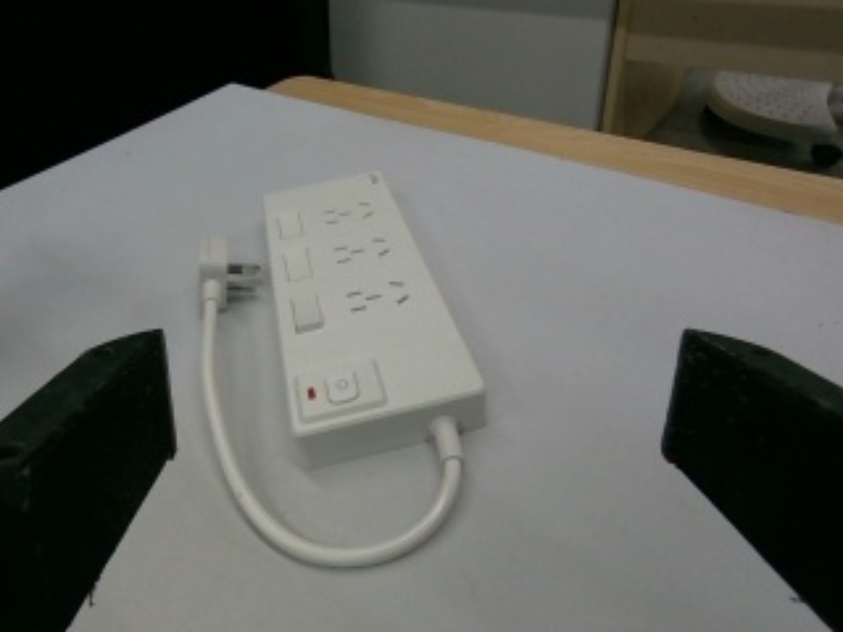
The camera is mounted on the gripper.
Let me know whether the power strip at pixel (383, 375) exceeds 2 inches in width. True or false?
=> True
